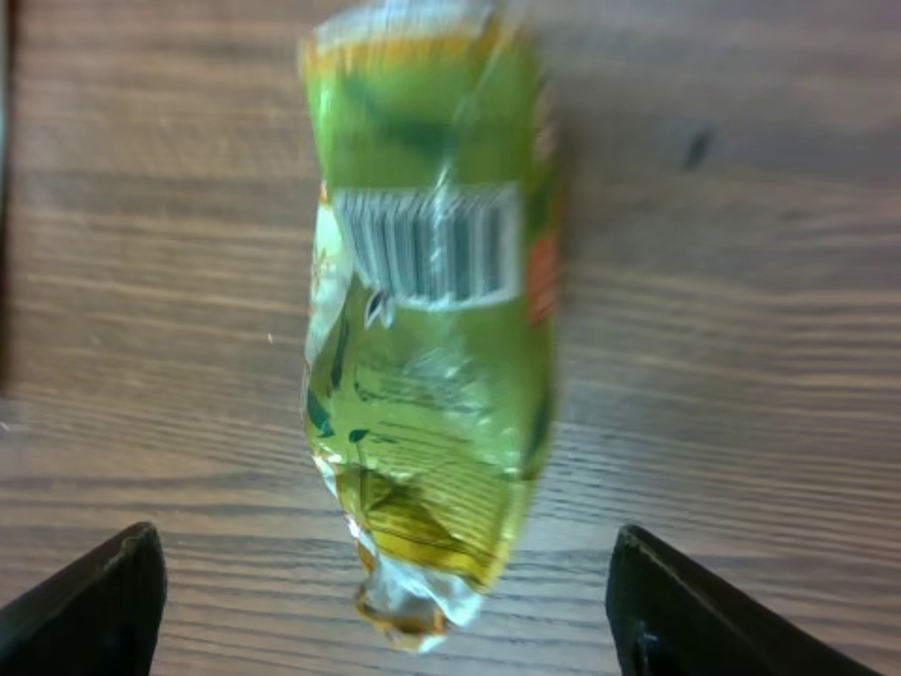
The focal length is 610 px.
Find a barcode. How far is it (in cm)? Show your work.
Position in the image: (436, 237)
Opposite edges: (353, 252), (518, 246)
Apparent size = √((518 - 353)² + (252 - 246)²) = 165 px
True size ≈ 3.1 cm
Depth = focal length · true size / apparent size = 610 · 3.1 / 165 = 11.5 cm
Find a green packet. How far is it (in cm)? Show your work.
Position in the image: (428, 404)
Opposite edges: (310, 325), (550, 325)
Apparent size = 550 - 310 = 240 px
True size ≈ 5.0 cm
Depth = focal length · true size / apparent size = 610 · 5.0 / 240 = 12.7 cm
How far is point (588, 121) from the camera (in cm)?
13.8
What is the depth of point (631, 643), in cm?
8.6
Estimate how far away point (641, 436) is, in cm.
15.9
